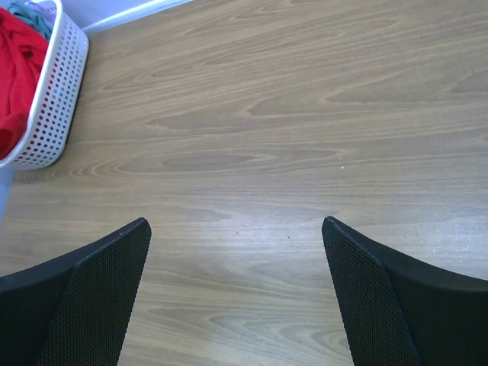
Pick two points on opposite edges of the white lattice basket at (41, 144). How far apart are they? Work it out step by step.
True size ≈ 29.8 cm
Edge pixels: (28, 169), (68, 17)
Size in the image = √((68 − 28)² + (169 − 17)²) = 157 px
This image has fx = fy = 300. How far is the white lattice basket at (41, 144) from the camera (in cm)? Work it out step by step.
Depth = focal length × true size / size in the image = 300 × 29.8 / 157 = 56.9 cm
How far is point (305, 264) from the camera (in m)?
0.34
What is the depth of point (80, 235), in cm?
50.4
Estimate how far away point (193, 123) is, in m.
0.46
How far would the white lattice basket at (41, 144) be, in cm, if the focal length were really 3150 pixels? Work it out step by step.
Depth = focal length × true size / size in the image = 3150 × 29.8 / 157 = 597.9 cm
